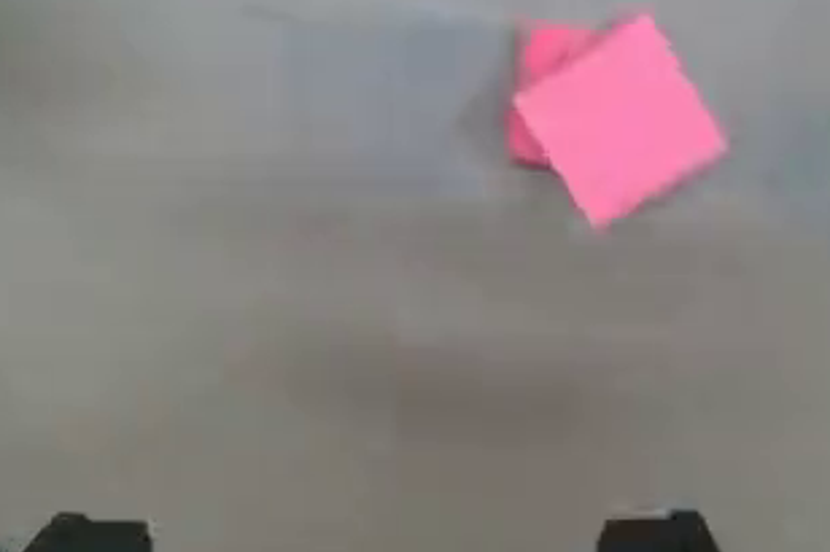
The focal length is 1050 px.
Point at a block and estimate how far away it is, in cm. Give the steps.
Pixel: (621, 127)
Edge pixels: (575, 51), (664, 192)
Apparent size = sqrt((664 - 575)**2 + (192 - 51)**2) = 167 px
Real size ~ 6.3 cm
Depth = focal length * real size / apparent size = 1050 * 6.3 / 167 = 39.6 cm
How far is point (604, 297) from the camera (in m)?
0.526
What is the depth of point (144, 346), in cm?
52.9
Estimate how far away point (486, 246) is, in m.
0.522
